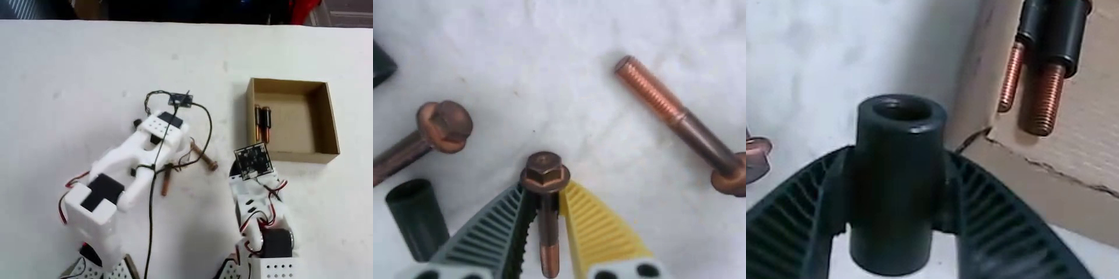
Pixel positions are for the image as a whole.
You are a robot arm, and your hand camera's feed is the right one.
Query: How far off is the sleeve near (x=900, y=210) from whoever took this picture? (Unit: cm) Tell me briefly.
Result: From the lens, the sleeve near (x=900, y=210) is about 11.9 cm away.
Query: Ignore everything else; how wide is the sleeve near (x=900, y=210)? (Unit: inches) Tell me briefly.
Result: The real-world width of the sleeve near (x=900, y=210) is close to 0.8 in.
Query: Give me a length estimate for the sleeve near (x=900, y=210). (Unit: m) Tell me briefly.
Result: The longest visible dimension of the sleeve near (x=900, y=210) is 0.041 m.
